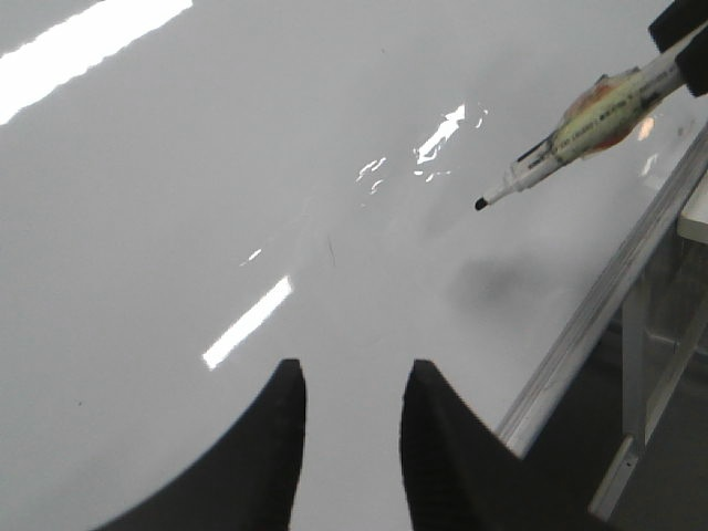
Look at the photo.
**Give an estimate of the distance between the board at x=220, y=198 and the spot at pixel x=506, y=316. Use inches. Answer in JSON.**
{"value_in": 6.4}

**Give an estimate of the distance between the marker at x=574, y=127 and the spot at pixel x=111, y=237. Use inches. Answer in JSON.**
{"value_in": 7.9}

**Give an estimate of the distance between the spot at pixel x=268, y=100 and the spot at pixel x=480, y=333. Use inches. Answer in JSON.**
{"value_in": 6.4}

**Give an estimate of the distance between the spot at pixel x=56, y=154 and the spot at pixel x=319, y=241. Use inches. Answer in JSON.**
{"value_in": 4.5}

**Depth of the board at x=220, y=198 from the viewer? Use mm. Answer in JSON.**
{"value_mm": 246}

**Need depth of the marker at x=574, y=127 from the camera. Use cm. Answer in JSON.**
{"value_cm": 23.8}

